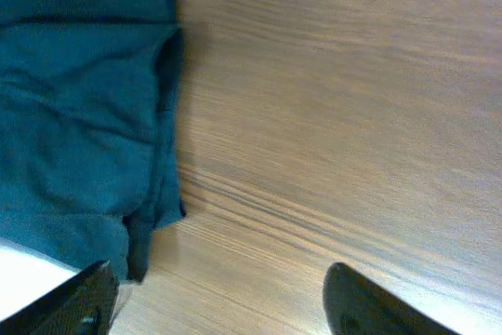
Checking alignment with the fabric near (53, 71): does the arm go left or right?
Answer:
left
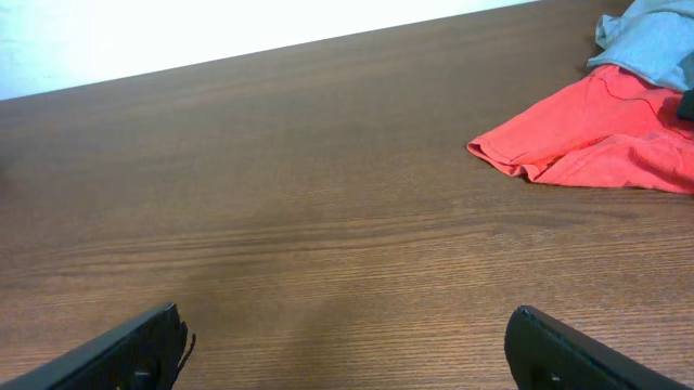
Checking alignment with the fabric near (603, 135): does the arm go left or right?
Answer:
right
